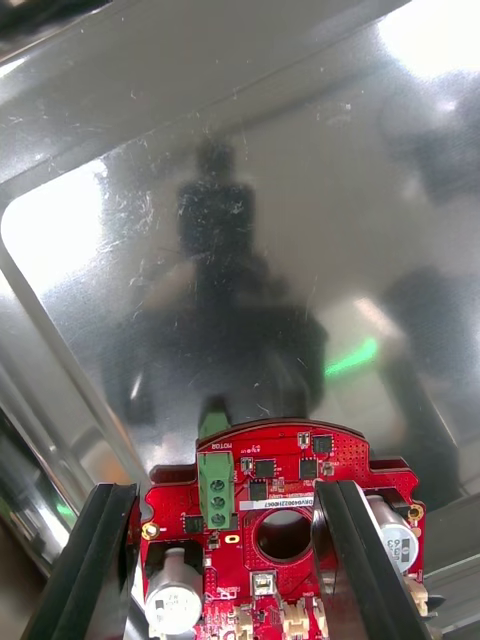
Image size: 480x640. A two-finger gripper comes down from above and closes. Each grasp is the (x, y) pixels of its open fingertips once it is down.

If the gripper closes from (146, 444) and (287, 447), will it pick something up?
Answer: No

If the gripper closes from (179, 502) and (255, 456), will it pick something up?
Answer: Yes

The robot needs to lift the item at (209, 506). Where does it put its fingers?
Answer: [[160, 481], [268, 481]]

